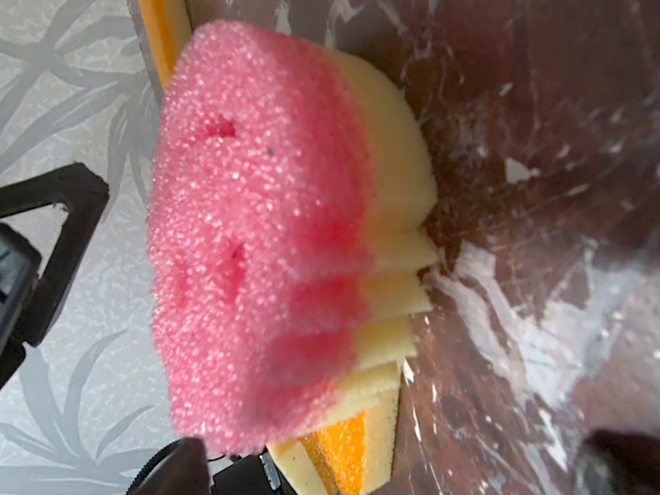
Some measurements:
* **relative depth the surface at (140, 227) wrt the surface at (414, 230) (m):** 0.63
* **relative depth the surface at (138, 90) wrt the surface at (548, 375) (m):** 0.61
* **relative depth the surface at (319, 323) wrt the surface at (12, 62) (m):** -0.55
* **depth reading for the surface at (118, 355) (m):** 0.77
